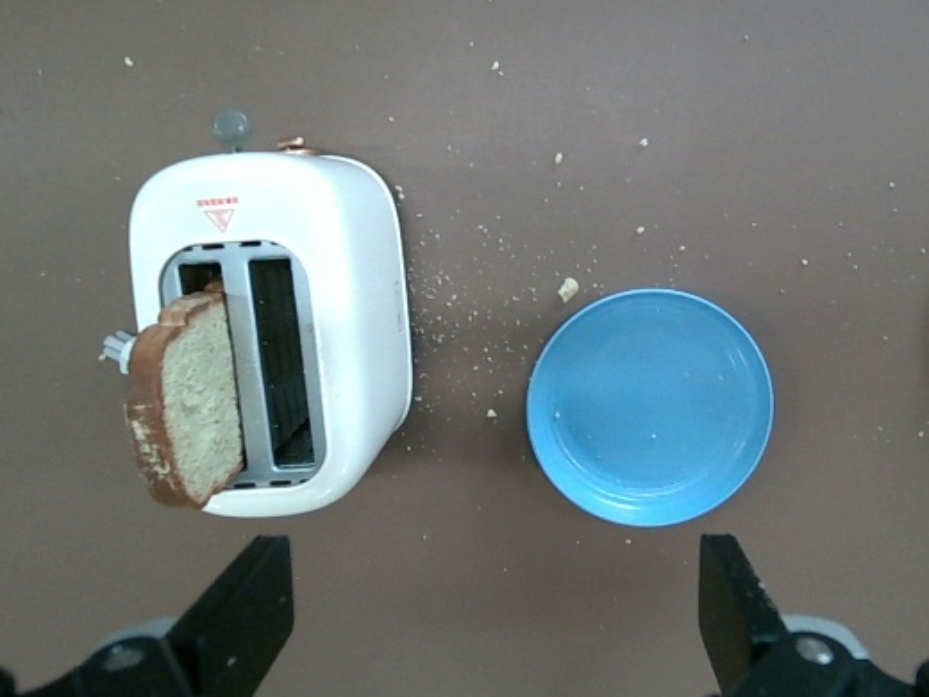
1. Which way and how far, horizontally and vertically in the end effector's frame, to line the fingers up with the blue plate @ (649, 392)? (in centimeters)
9.8 to the right / 5.9 down
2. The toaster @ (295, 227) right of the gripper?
no
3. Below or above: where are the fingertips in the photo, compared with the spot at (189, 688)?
above
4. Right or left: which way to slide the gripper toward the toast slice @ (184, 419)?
left
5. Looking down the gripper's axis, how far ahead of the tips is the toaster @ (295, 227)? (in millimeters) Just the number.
239
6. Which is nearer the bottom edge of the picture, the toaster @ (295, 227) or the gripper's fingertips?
the gripper's fingertips
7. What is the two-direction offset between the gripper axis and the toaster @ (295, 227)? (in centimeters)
13.1 to the left / 7.6 up
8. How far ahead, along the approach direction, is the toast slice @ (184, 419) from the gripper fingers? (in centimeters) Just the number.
18.9
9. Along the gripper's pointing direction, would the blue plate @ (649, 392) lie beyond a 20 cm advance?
yes
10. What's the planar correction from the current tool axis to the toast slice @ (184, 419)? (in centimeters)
17.4 to the left / 2.2 down
